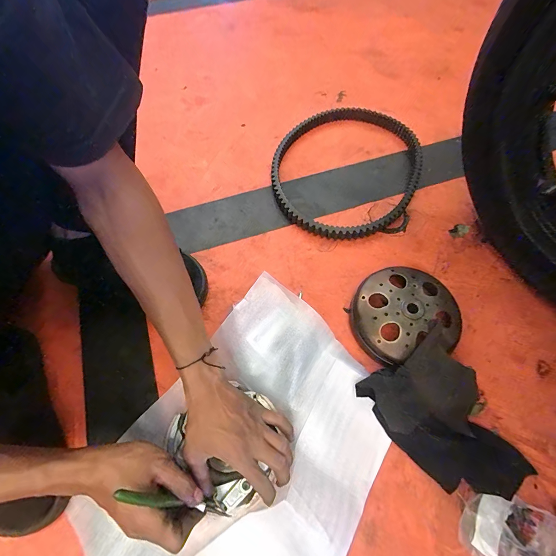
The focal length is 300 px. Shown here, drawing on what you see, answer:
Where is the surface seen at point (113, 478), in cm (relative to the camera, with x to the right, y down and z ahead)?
(-15.9, 19.4, 29.2)

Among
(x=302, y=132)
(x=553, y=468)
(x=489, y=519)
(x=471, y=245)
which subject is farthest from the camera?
(x=302, y=132)

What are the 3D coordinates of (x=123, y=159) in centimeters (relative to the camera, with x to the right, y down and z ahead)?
(-14.3, -11.0, 27.9)

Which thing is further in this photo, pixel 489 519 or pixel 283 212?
pixel 283 212

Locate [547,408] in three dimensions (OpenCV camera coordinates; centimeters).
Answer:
(38.3, 18.4, 42.8)

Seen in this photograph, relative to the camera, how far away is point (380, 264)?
0.520 meters

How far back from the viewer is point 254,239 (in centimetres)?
54.7

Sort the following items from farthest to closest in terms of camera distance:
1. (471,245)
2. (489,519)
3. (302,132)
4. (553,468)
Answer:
(302,132)
(471,245)
(553,468)
(489,519)

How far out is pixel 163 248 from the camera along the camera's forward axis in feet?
1.012

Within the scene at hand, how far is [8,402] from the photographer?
396 mm

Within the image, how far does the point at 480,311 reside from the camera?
1.598ft

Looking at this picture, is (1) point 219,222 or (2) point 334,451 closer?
(2) point 334,451

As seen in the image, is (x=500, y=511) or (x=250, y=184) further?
(x=250, y=184)

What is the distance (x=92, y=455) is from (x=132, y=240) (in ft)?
0.710

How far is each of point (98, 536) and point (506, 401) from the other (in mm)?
554

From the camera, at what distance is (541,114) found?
45.4 cm

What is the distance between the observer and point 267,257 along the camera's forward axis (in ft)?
1.746

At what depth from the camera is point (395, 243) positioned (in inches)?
21.25

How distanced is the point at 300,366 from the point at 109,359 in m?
0.292

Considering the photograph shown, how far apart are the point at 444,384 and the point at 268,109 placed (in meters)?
0.669

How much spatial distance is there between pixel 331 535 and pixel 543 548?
0.247 m

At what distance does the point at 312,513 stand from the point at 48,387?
0.390m

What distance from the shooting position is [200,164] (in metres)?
0.642
